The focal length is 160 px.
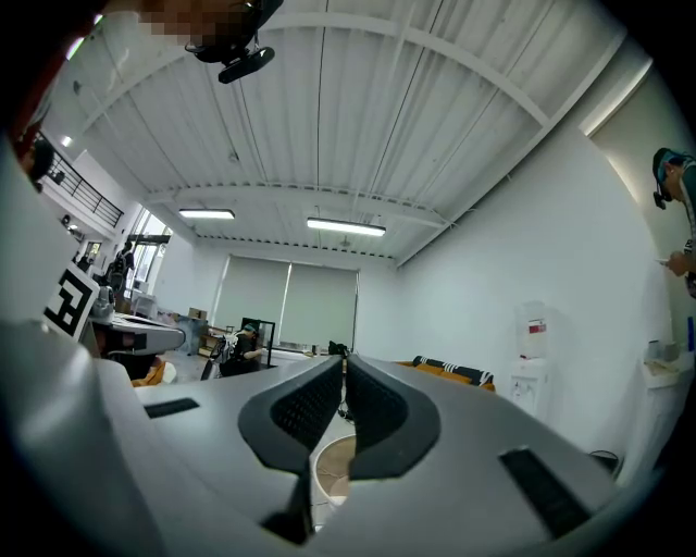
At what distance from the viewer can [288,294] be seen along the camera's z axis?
385.1 cm

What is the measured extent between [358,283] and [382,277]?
0.603 metres

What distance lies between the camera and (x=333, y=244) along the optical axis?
3.669m

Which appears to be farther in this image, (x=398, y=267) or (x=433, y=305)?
(x=398, y=267)

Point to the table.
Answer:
[333, 470]

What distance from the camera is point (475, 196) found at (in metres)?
1.587

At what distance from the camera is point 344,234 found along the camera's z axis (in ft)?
10.618

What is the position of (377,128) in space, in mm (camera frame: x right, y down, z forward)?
(315, -1425, 1249)

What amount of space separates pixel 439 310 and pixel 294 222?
2.984m

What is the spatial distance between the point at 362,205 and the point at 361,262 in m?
1.966

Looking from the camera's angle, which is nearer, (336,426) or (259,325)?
(336,426)

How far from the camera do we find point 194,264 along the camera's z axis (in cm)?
361.6

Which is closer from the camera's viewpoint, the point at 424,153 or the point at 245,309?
the point at 424,153

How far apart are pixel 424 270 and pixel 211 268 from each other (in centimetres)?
510.2

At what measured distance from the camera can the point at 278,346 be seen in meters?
3.552

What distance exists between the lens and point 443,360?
210.7cm

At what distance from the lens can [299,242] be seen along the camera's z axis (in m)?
3.693

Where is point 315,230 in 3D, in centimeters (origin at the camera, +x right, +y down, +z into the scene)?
(-57.7, -93.8, 316.6)
